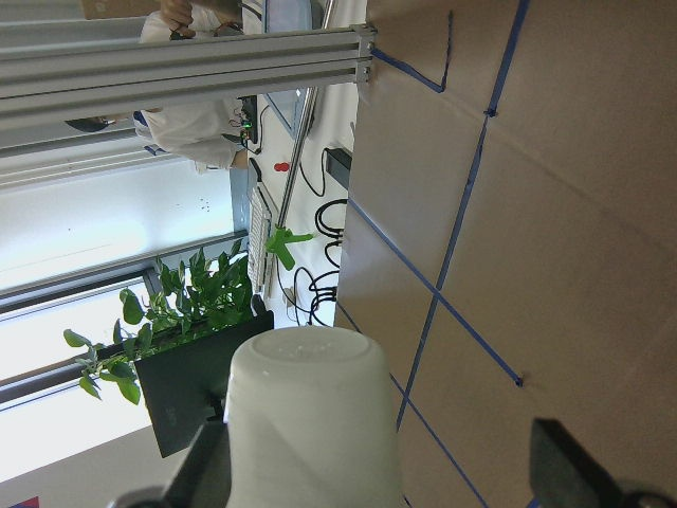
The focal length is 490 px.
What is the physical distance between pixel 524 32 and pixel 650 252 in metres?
0.215

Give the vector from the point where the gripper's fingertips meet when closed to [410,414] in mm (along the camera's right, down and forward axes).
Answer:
(105, 208, 656)

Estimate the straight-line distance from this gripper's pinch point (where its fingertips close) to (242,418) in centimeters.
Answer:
4.6

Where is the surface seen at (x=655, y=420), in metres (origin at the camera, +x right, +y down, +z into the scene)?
(0.269, 0.143, 0.418)

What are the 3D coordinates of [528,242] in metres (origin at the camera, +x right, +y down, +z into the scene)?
(0.187, -0.011, 0.491)

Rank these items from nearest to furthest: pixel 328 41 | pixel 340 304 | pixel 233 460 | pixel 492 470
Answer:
1. pixel 233 460
2. pixel 328 41
3. pixel 492 470
4. pixel 340 304

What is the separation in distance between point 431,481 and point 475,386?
278mm

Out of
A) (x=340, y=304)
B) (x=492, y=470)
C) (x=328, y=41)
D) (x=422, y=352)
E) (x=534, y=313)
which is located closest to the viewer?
(x=534, y=313)

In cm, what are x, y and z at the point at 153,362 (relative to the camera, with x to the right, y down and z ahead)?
(-39.4, 22.9, 103.7)

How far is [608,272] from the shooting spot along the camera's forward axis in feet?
1.381

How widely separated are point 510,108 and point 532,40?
0.063 meters

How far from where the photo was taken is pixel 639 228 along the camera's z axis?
0.386m

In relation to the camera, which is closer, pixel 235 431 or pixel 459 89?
pixel 235 431

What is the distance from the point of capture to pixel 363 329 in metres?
0.890

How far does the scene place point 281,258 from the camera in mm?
1180

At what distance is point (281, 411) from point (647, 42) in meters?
0.360

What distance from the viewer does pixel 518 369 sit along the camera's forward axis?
1.816ft

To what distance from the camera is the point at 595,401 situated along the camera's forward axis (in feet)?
1.544

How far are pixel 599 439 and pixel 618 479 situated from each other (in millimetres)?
40

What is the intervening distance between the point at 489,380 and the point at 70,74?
1.866ft

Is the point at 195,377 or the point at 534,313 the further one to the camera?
the point at 195,377

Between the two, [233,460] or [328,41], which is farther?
[328,41]

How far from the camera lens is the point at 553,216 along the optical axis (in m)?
0.456

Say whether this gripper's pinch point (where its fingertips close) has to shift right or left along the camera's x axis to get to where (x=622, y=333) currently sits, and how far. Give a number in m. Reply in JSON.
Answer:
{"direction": "right", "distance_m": 0.232}

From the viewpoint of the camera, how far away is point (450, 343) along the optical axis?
65.9cm

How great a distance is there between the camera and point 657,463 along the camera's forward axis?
16.82 inches

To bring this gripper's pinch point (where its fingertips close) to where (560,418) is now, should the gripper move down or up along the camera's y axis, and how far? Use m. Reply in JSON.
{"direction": "down", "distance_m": 0.116}
